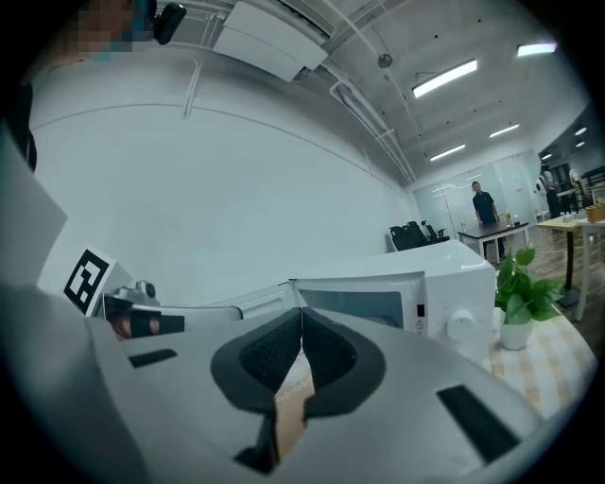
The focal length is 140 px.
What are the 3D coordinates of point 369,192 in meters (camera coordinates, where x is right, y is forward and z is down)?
(0.991, 1.924, -0.694)

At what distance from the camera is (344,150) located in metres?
1.726

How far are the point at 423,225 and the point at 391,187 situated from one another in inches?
97.57

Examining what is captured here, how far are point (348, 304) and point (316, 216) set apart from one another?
2.259 ft

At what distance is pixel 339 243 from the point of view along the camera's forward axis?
46.78 inches

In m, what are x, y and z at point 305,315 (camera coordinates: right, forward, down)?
(0.003, 0.097, 0.055)

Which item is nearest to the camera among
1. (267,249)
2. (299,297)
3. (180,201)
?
(299,297)

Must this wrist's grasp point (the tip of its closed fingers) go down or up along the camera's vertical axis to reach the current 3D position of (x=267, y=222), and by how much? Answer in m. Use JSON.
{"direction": "up", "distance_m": 0.149}

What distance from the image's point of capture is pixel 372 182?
2176 mm

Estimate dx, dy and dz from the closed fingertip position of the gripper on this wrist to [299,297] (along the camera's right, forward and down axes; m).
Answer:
(0.000, 0.297, 0.117)

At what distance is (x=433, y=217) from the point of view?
156.04 inches

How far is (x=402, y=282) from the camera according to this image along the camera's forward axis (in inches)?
7.84

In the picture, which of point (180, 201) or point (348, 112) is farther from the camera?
point (348, 112)

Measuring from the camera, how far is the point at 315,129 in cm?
138.4

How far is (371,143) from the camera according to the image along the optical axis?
109.37 inches

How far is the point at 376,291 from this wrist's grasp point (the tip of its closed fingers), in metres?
0.199

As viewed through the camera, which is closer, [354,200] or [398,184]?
[354,200]

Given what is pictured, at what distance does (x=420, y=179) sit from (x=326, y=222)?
5204 mm

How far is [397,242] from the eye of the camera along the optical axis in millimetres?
1842

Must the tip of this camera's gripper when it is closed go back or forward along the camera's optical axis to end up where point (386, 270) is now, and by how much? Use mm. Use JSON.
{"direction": "forward", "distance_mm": 132}

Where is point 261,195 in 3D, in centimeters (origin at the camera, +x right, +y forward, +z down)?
(-23.4, 79.4, -25.9)

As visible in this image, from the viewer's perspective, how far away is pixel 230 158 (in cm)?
70.6

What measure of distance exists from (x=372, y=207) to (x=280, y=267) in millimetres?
1701

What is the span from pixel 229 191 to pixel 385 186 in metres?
3.025

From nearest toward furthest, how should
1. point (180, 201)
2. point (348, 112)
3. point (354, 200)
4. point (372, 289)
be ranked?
point (372, 289)
point (180, 201)
point (354, 200)
point (348, 112)

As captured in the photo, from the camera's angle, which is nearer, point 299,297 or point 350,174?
point 299,297

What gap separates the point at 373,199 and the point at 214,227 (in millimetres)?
2115
